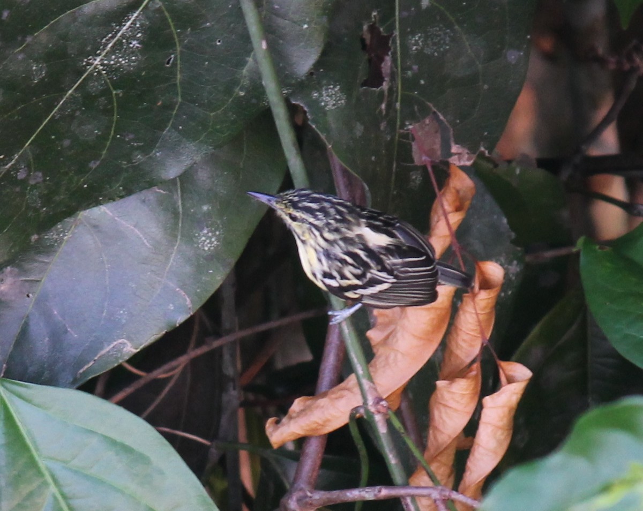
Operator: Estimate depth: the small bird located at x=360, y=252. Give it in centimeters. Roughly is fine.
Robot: 35 centimetres
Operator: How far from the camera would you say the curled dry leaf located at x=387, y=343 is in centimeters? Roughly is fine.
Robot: 31 centimetres
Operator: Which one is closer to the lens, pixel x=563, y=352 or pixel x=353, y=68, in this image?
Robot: Pixel x=353, y=68
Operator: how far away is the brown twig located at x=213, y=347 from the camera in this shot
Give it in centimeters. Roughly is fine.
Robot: 37 centimetres
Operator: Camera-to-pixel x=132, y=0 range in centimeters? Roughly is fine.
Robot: 30 centimetres
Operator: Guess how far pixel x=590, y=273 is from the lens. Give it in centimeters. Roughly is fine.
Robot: 32 centimetres
